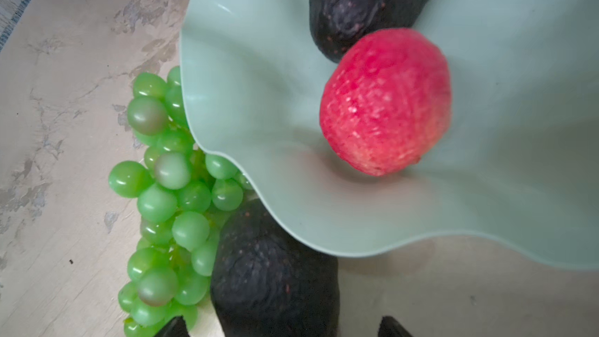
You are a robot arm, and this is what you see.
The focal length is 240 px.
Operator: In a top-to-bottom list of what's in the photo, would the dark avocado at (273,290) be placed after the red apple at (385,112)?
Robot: yes
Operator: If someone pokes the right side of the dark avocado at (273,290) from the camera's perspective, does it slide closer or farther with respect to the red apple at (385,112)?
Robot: farther
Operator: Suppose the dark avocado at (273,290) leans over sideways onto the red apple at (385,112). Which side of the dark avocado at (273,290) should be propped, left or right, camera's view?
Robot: right
